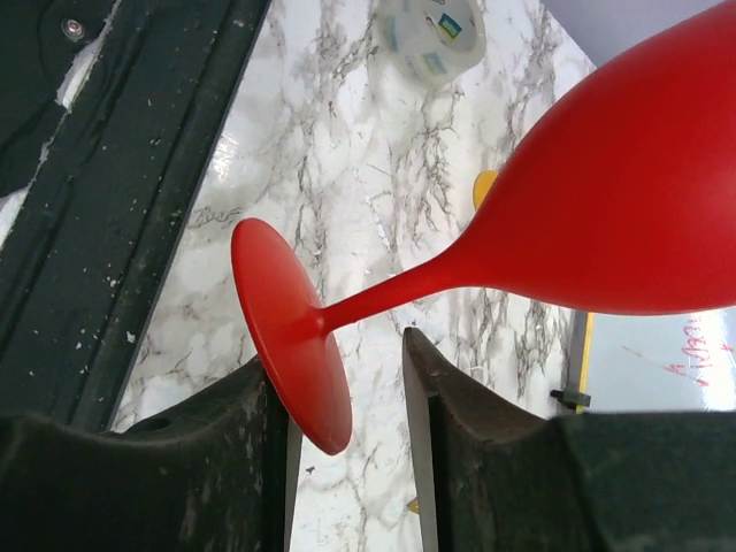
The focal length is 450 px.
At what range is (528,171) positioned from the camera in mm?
116

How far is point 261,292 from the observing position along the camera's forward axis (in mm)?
118

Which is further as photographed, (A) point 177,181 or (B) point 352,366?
(B) point 352,366

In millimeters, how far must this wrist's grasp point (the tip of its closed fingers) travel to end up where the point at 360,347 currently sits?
225

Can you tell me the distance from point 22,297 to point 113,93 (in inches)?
5.37

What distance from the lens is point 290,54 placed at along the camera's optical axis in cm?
36.7

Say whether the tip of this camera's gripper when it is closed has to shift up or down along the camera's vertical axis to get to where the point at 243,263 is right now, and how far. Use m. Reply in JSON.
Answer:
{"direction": "up", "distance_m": 0.023}

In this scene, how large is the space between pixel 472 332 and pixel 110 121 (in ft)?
1.16

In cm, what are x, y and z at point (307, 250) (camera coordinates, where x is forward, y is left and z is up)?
(35.3, 5.0, 2.3)

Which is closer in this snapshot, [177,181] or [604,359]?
[177,181]

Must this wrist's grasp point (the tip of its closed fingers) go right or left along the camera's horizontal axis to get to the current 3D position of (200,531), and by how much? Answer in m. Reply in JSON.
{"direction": "left", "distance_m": 0.019}

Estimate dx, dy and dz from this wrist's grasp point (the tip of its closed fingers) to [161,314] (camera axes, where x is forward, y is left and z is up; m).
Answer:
(0.134, 0.127, -0.003)

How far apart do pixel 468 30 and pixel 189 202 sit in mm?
340

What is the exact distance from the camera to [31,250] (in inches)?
9.70

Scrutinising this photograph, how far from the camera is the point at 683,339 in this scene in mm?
517

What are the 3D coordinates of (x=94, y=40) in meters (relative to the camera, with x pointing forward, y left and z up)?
(0.277, 0.172, 0.149)

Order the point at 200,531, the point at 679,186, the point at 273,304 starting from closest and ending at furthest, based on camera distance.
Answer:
the point at 200,531, the point at 679,186, the point at 273,304

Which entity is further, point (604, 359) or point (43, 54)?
point (604, 359)

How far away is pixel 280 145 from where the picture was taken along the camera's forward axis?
1.149 ft

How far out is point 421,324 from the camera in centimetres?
41.6

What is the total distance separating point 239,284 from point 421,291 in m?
0.05

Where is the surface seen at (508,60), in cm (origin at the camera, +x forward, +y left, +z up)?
(56.5, -17.4, 27.7)

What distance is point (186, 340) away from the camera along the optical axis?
291 millimetres

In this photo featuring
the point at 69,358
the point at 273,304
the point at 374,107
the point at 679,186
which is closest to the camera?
the point at 679,186

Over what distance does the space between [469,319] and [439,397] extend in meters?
0.38

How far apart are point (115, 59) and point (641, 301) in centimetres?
32.5

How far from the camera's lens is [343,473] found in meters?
0.35
